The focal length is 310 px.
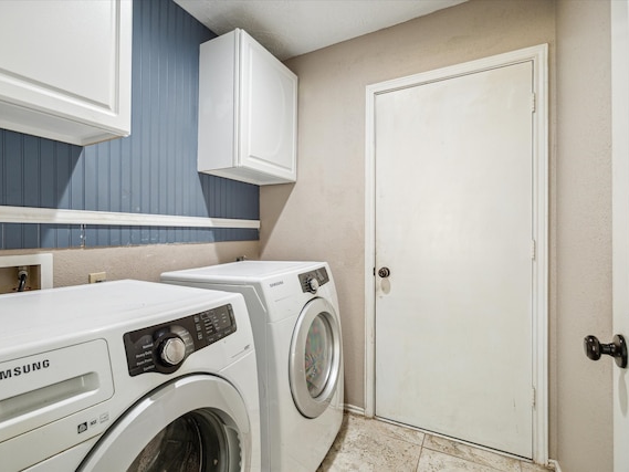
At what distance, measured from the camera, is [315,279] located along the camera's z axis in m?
1.62

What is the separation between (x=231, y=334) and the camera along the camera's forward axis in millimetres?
904

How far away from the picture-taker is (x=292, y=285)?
1.42 meters

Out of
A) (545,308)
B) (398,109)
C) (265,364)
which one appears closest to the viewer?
(265,364)

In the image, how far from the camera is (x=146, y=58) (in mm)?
1550

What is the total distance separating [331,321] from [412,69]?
1581 millimetres

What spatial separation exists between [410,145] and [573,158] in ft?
2.61

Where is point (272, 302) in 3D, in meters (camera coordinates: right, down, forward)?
(-0.17, 0.27, 1.27)

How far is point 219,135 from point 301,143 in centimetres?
66

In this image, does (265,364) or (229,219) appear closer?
(265,364)

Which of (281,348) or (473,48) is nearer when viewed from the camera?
(281,348)

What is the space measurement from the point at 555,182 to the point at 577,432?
111cm

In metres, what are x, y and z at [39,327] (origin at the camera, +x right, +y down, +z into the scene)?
(-0.57, 0.19, 0.63)

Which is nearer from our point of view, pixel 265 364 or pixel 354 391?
pixel 265 364

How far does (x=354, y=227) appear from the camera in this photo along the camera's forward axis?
6.85ft

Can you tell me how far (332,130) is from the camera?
215 centimetres

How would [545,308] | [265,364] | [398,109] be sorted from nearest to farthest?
[265,364]
[545,308]
[398,109]

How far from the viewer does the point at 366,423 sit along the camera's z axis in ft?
6.46

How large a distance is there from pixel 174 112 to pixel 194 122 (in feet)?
0.44

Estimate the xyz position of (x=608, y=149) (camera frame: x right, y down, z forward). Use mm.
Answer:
(948, -279, 1038)

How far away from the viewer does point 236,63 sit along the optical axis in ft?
5.71

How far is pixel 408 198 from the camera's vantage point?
193 cm

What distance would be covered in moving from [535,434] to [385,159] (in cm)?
169
